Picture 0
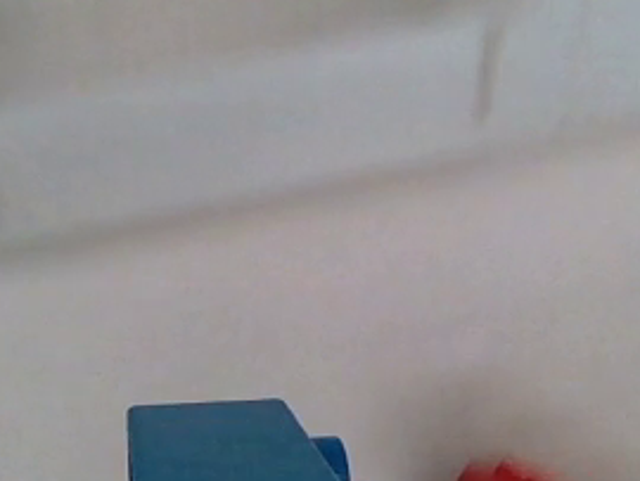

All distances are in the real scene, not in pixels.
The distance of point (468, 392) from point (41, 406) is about 9.1 centimetres.
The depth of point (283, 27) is 20.5 centimetres.
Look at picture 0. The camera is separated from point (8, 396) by 19.2 centimetres.
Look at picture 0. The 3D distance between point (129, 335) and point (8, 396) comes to 2.8 centimetres.
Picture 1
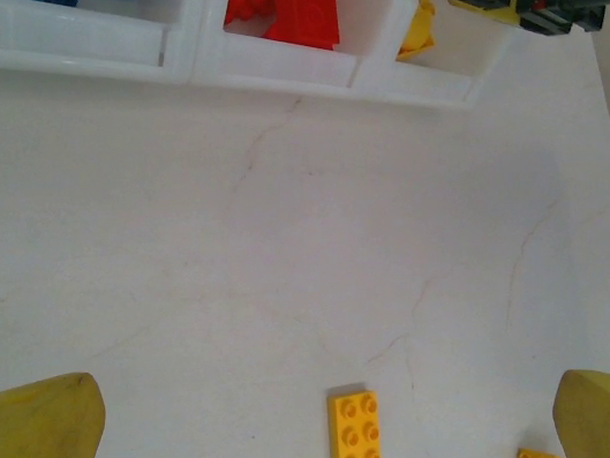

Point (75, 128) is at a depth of 22.8 centimetres.
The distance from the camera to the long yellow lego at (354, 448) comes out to 27.1 centimetres.
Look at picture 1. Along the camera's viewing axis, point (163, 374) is 22.9 centimetres out.
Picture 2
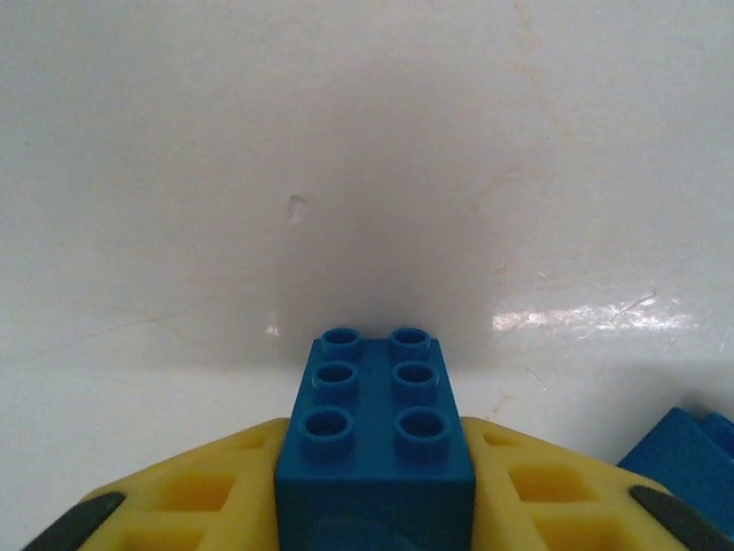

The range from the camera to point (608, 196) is 10.0 centimetres.
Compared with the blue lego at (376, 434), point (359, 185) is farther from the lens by 2.4 centimetres.
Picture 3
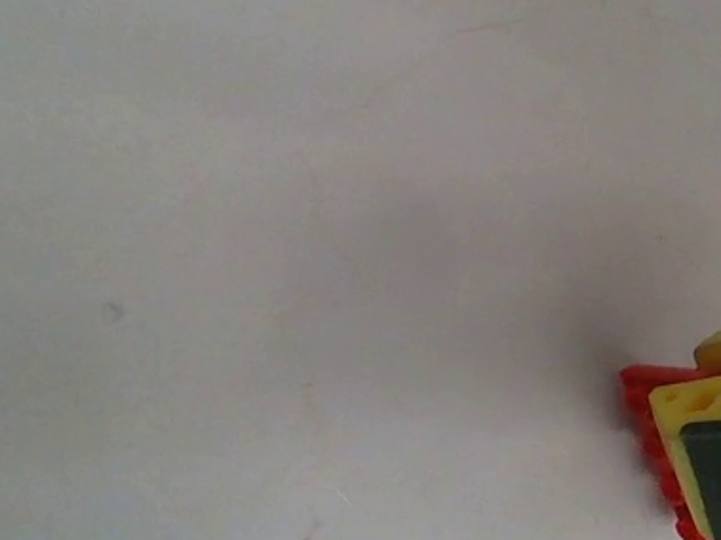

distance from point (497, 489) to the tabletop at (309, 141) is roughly 11.1 centimetres
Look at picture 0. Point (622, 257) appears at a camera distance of 21.0 centimetres.
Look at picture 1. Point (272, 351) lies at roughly 26.4 centimetres from the camera.
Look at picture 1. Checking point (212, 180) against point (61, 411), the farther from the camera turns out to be point (212, 180).
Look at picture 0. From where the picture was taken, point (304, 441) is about 9.9 centimetres away.
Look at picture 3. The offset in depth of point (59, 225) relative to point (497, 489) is -3.7 centimetres.
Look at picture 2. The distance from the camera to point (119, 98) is 9.8 centimetres.
